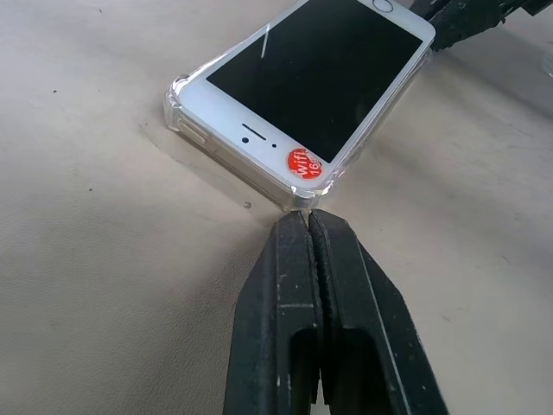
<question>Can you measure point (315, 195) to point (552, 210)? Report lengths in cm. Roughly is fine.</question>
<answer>10 centimetres</answer>
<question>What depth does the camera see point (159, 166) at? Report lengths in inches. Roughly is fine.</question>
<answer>4 inches</answer>
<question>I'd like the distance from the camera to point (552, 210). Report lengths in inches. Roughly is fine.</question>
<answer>5 inches</answer>
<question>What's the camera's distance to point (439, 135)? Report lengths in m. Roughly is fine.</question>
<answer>0.14 metres</answer>
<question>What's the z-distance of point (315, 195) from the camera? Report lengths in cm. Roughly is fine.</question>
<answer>10 centimetres</answer>
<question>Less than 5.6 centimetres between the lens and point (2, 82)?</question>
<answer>nope</answer>
